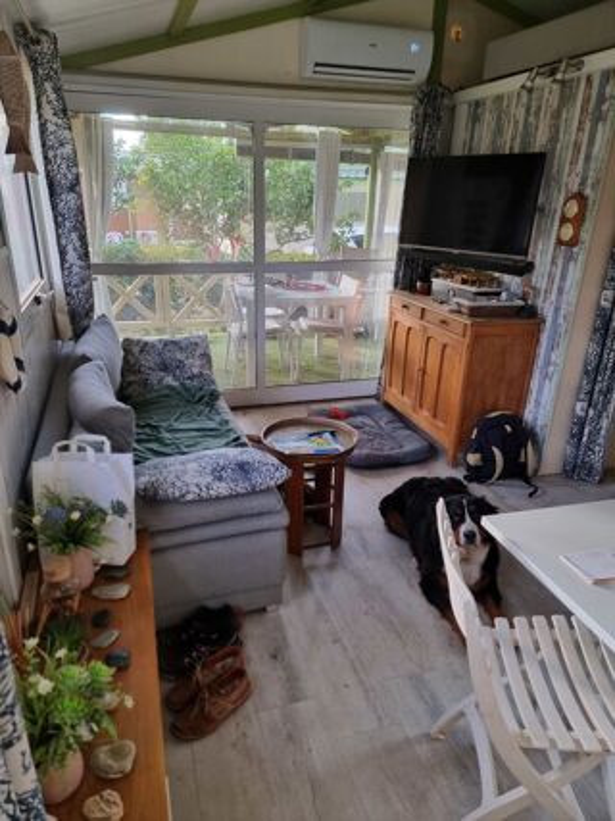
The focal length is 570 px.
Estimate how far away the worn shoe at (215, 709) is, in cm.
180.6
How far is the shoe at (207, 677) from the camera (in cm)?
184.8
